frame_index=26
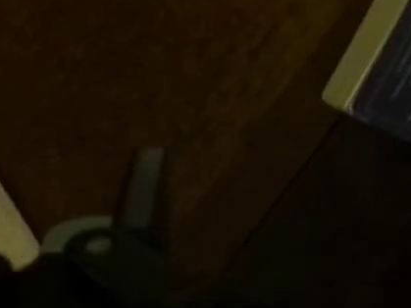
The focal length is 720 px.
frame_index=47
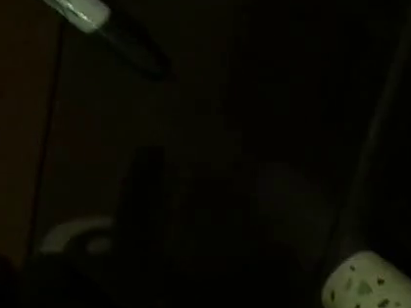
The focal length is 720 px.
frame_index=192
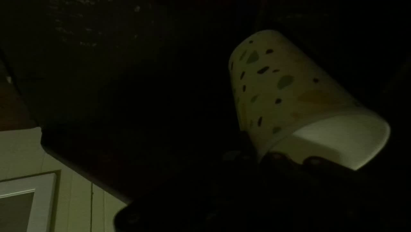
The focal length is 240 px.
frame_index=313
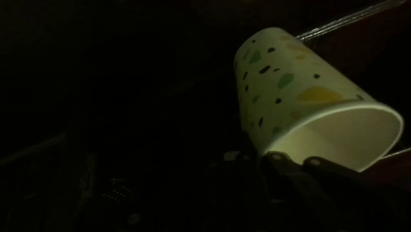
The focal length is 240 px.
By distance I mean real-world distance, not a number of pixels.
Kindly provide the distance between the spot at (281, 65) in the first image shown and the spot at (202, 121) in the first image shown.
5.1cm.
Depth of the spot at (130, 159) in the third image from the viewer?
24.6cm.
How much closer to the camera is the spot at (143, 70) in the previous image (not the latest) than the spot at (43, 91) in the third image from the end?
15.4cm.
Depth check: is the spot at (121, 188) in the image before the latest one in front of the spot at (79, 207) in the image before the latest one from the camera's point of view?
Yes.
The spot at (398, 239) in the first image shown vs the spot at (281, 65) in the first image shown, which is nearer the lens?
The spot at (281, 65) in the first image shown.
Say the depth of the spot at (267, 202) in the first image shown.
40.5cm.
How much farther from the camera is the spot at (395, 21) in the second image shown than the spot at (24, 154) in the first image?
8.3cm.
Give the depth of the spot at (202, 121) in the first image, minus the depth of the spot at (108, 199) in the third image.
-27.1cm.
